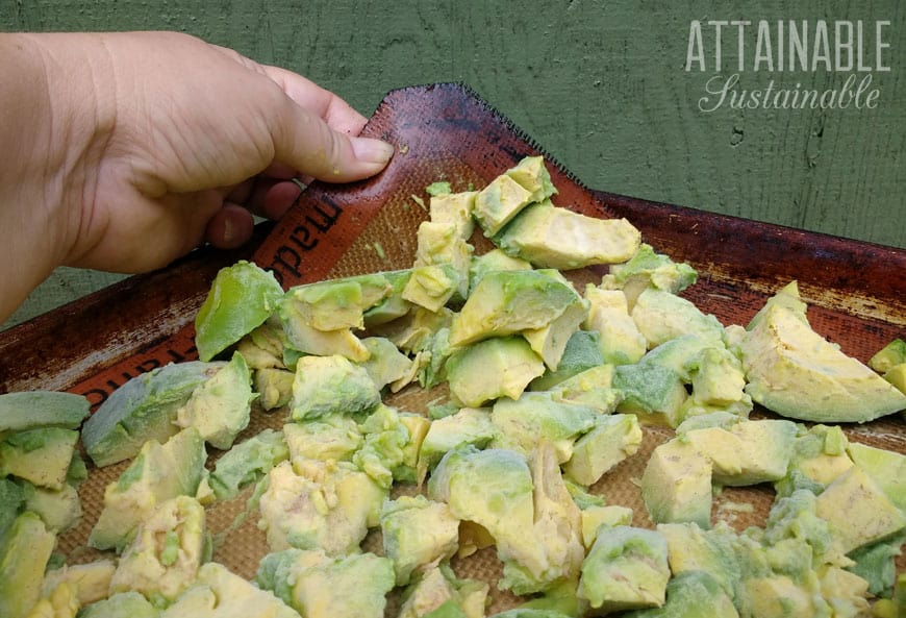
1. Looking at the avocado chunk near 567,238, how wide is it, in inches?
0.8 in
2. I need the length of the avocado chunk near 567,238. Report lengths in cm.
Around 5.1 cm long.
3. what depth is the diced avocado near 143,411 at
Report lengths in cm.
Estimated at 37.7 cm.
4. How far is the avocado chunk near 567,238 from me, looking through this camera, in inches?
Estimated at 16.8 in.
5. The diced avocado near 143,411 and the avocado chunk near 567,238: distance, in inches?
I get 6.2 in.
